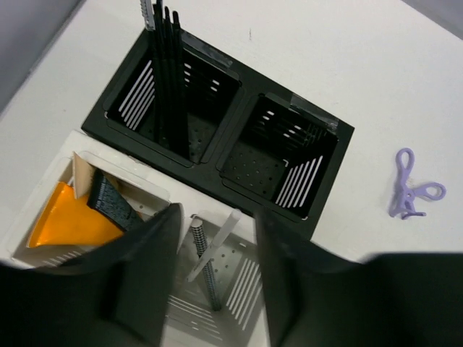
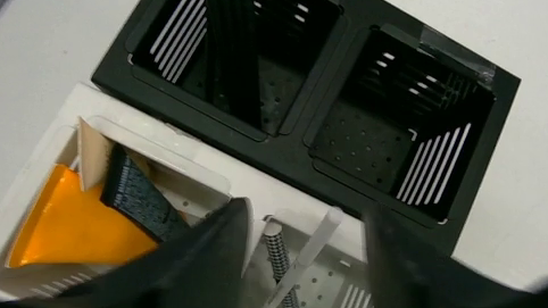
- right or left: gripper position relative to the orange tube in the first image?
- Right.
